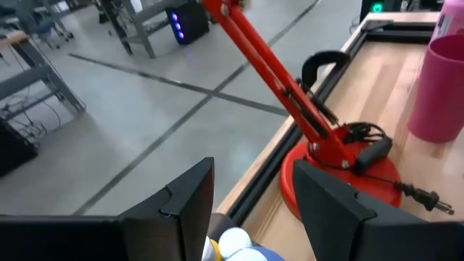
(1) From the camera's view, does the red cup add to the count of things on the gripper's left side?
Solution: No.
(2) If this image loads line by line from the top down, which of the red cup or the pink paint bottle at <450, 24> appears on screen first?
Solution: The pink paint bottle.
